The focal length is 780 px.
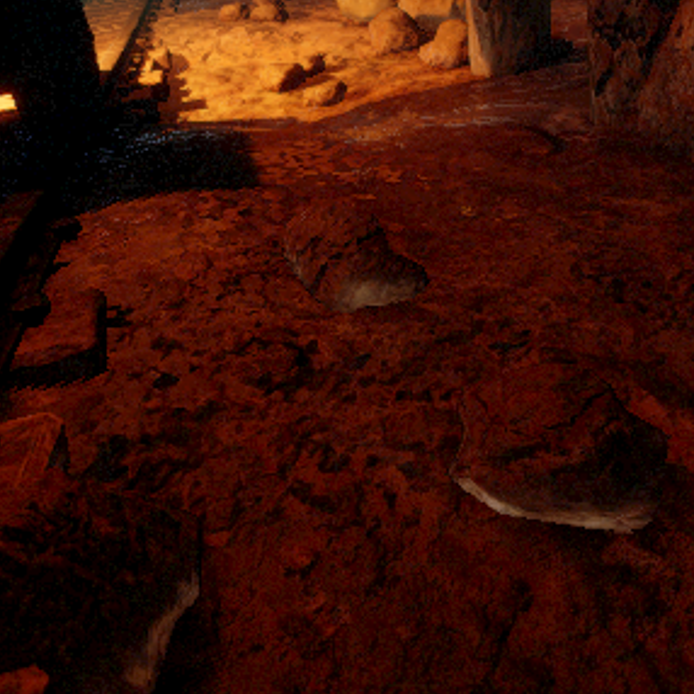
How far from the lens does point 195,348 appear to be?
1365 mm

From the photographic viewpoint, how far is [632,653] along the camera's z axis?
2.97ft

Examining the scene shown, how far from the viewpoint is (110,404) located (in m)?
1.26

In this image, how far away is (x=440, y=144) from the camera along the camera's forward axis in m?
2.11

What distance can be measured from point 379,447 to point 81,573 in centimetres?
44

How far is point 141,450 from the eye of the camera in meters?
1.19

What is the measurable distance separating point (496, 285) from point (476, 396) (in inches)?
17.0

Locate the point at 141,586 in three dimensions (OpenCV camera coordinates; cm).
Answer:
(-22, 25, 88)

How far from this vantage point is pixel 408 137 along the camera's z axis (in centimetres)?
221

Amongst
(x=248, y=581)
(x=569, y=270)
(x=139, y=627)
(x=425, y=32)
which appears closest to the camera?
(x=139, y=627)

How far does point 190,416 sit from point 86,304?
13.6 inches

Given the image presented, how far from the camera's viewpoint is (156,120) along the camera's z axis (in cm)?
305

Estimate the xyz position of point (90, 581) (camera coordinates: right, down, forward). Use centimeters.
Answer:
(-27, 24, 86)

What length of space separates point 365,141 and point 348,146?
56mm

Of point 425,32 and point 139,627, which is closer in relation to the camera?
point 139,627

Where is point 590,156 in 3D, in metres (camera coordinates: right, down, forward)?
(0.60, -0.47, 1.84)

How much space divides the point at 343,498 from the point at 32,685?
1.47ft

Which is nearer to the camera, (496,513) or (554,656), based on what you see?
(554,656)

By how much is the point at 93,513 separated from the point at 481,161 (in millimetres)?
1405

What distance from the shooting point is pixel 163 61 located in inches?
159

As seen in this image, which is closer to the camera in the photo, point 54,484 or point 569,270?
point 54,484

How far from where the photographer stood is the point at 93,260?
162 cm

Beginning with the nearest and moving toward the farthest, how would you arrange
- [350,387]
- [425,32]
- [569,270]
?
[350,387], [569,270], [425,32]
